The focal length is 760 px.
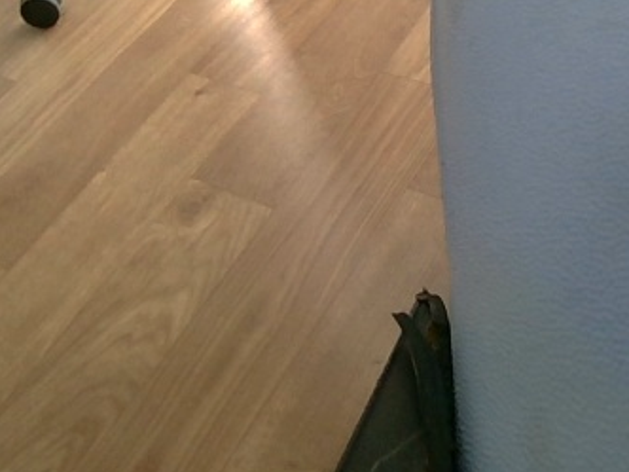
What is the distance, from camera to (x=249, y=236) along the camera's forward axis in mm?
732

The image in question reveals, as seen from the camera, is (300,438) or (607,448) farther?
(300,438)

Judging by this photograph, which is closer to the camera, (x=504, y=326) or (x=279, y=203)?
(x=504, y=326)

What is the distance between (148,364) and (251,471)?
143 millimetres

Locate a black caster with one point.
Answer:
(40, 4)

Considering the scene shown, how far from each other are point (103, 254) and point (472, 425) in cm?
74.3

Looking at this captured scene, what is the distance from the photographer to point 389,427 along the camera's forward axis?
66 millimetres

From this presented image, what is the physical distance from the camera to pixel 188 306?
2.326 feet

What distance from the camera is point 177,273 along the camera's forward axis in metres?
0.735

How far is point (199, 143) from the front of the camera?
32.50 inches

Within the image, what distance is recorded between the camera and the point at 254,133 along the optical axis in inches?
31.89

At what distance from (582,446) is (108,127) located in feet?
2.851

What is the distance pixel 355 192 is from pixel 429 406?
2.165ft

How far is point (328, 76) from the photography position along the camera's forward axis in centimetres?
82.8

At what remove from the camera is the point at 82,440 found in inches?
26.29

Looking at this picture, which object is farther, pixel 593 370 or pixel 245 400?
pixel 245 400

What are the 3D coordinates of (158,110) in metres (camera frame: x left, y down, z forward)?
(0.177, -0.144, 0.876)

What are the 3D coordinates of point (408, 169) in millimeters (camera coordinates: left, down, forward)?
(-90, -64, 718)
